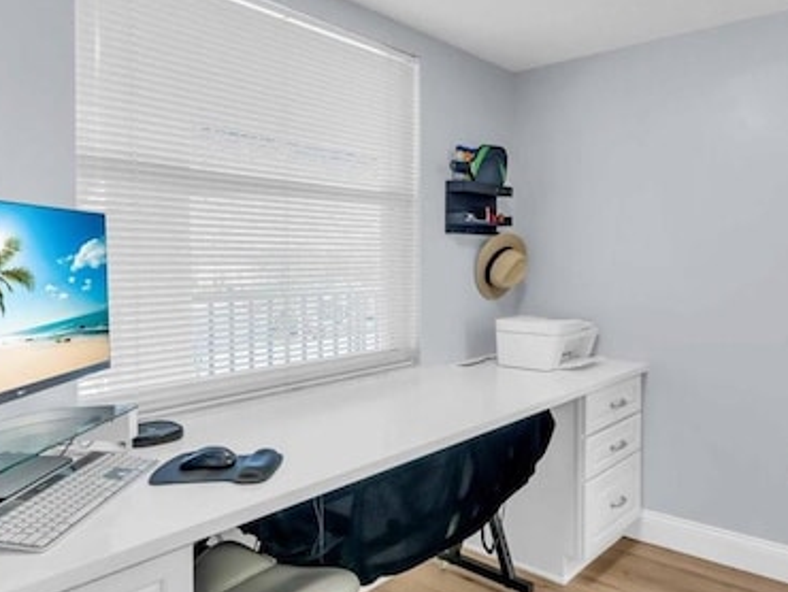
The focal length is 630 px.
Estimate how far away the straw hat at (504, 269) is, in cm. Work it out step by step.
Edges: (500, 232), (500, 298)
Real span: about 31.6 cm
Apparent span = 298 - 232 = 66 px
Depth = focal length * real span / apparent span = 630 * 31.6 / 66 = 301.6 cm
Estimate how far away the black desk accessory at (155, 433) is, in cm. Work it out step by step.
Edges: (132, 439), (184, 432)
Real span: about 13.1 cm
Apparent span = sqrt((184 - 132)^2 + (439 - 432)^2) = 52 px
Depth = focal length * real span / apparent span = 630 * 13.1 / 52 = 158.7 cm
